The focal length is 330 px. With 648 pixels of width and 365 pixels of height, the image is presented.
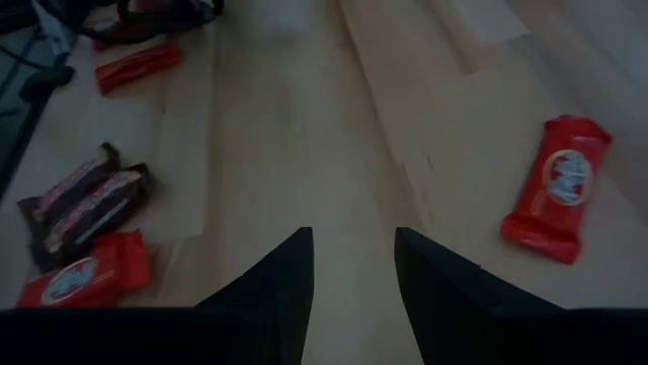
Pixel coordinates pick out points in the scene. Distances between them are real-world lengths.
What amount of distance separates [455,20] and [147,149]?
11.35 inches

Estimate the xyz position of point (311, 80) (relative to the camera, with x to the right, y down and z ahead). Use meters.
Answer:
(-0.014, -0.089, 0.282)

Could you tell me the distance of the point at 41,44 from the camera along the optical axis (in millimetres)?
432

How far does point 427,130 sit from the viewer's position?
22.9cm

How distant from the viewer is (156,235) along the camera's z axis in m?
0.23

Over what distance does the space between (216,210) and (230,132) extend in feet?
0.24

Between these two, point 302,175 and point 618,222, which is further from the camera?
point 302,175

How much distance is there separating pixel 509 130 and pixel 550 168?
4.1 cm

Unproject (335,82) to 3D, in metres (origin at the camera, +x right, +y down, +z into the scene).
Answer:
(0.007, -0.085, 0.275)

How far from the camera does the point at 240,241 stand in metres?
0.21

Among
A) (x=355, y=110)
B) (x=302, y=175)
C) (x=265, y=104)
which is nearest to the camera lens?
(x=302, y=175)

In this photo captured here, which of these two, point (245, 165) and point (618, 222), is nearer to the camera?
point (618, 222)

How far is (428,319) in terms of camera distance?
0.265 feet

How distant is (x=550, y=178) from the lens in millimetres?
181

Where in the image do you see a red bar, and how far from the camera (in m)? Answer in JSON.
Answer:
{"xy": [557, 188], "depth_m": 0.178}

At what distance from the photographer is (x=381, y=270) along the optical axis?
18.5 centimetres

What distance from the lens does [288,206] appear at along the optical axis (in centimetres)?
22.0

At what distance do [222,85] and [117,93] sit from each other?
122mm
